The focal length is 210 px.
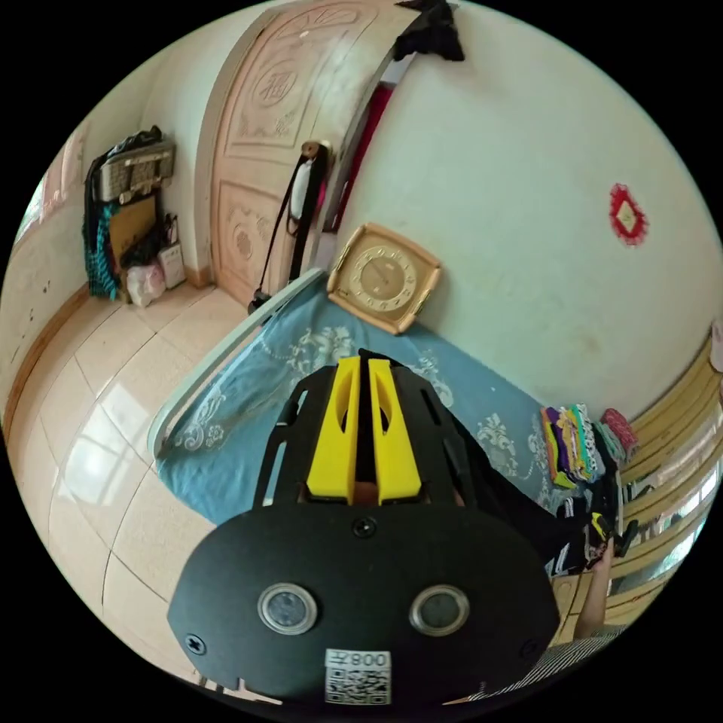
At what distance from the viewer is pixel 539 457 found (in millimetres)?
890

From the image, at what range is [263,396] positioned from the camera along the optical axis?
605 millimetres

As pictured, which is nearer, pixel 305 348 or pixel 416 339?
pixel 305 348

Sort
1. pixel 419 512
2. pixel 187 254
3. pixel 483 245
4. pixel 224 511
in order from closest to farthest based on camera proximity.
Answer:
pixel 419 512 → pixel 224 511 → pixel 483 245 → pixel 187 254

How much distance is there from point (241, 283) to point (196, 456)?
1.39m

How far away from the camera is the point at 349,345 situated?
2.814 feet

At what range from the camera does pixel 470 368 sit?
1.07 metres

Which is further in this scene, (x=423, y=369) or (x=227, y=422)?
(x=423, y=369)

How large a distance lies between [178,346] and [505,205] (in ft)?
6.72

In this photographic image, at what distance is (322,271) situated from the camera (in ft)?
3.17

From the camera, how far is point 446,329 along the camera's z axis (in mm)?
1089

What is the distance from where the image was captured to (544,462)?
2.900ft

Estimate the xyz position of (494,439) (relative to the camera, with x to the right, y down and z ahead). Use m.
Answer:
(0.614, 0.339, 0.848)

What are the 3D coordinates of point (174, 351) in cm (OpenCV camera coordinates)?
(-133.4, -11.1, 113.3)

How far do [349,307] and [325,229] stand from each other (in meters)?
0.42

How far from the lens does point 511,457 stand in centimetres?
82.1

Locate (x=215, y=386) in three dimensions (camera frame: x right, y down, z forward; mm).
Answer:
(-454, 60, 557)

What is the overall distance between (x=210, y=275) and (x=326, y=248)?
1.36 metres

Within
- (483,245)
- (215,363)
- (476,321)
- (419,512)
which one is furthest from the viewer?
(476,321)

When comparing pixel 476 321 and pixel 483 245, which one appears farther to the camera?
pixel 476 321

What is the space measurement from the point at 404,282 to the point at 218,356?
2.618ft

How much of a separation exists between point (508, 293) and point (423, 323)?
0.47 m

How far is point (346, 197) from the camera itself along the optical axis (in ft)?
2.60
